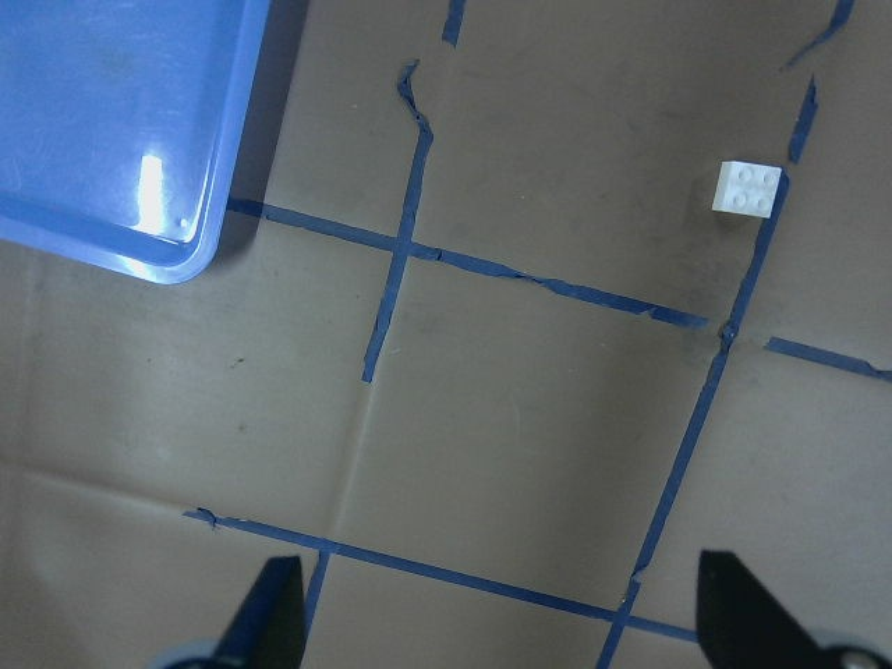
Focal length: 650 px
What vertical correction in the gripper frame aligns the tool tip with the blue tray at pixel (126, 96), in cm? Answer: It's 18.5 cm up in the gripper's frame.
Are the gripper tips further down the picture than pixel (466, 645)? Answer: No.
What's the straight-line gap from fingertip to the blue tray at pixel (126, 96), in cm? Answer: I'd put it at 41.2 cm.
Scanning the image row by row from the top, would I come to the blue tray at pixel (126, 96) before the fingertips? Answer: Yes.
